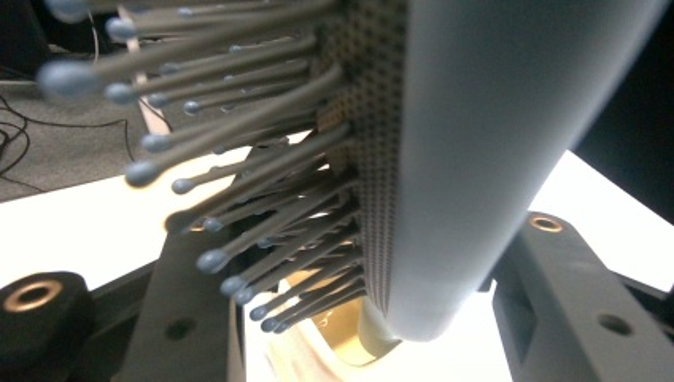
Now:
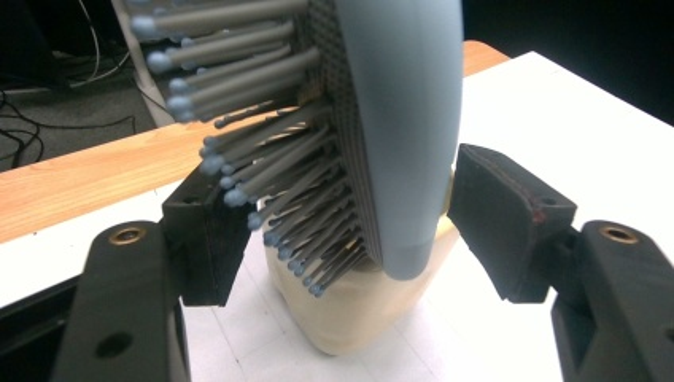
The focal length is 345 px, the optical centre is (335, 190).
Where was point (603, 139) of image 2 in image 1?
[579, 212]
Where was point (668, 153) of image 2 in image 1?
[635, 232]
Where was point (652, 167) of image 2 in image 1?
[620, 246]
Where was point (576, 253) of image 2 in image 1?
on the gripper
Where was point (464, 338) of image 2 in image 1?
out of view
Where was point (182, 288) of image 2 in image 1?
on the gripper
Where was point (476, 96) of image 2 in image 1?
hidden
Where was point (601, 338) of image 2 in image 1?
on the gripper
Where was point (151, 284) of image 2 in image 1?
on the gripper
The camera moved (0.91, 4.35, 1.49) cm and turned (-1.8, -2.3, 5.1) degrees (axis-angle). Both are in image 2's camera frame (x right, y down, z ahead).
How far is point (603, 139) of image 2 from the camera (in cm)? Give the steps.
Same point in image 1: (579, 212)
Lens distortion: small
Without the rotation = (579, 212) rotated by (1.8, 2.3, -5.1) degrees = (601, 179)
Disparity in y = 179 − 139 = 40 px
Pixels from centre = 179 − 190 = -11 px
Depth = (focal length × move down − pixels from centre × move ahead) ÷ disparity = (345 × 4.35 − (-11) × 1.49) ÷ 40 = (1500.75 − (-16.39)) ÷ 40 = 1517.14 ÷ 40 = 37.9 cm
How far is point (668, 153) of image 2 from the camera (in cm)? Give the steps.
Same point in image 1: (635, 232)
Lens distortion: small
Without the rotation = (635, 232) rotated by (1.8, 2.3, -5.1) degrees = (662, 194)
Disparity in y = 194 − 153 = 41 px
Pixels from centre = 194 − 190 = 4 px
Depth = (focal length × move down − pixels from centre × move ahead) ÷ disparity = (345 × 4.35 − 4 × 1.49) ÷ 41 = (1500.75 − 5.96) ÷ 41 = 1494.79 ÷ 41 = 36.5 cm
